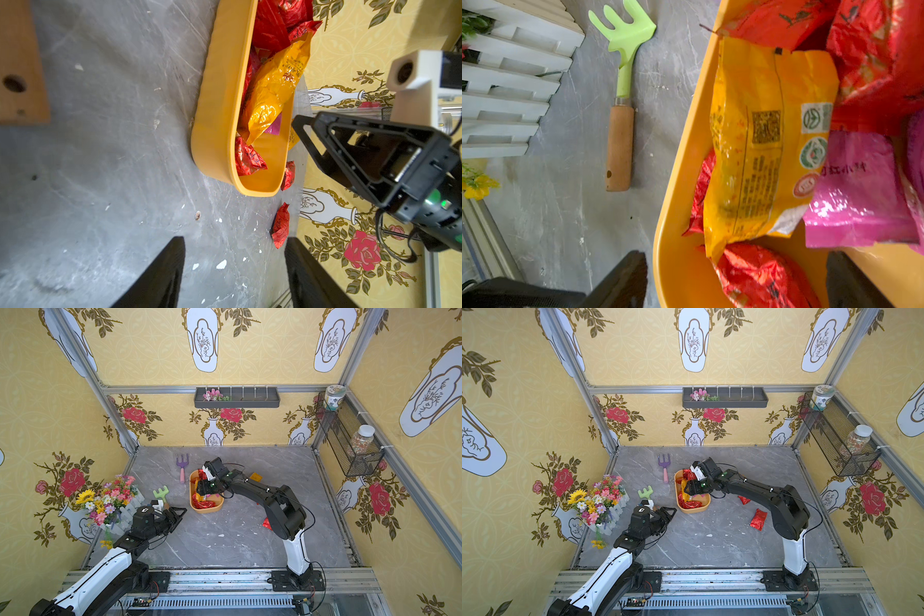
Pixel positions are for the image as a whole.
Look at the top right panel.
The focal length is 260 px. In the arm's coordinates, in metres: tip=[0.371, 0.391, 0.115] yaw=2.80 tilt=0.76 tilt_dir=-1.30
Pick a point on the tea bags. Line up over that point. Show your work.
Tea bags: at (770, 141)
Spot straight below the gripper: (765, 240)
Gap right in the image ≈ 0.012 m
Gap up in the image ≈ 0.043 m
Image right, in the arm's axes = (cos(yaw), sin(yaw)) = (cos(2.80), sin(2.80)) = (-0.942, 0.335)
Image up, in the arm's axes = (-sin(yaw), cos(yaw)) = (-0.335, -0.942)
Move = gap right · image right + gap up · image up = 0.012 · (-0.942, 0.335) + 0.043 · (-0.335, -0.942) = (-0.026, -0.036) m
New position = tip + move = (0.371, 0.391) + (-0.026, -0.036) = (0.345, 0.355) m
Length of the move = √((-0.026)² + (-0.036)²) = 0.044 m
Already lined up (within 0.02 m)? 0.044 ≥ 0.02, so no
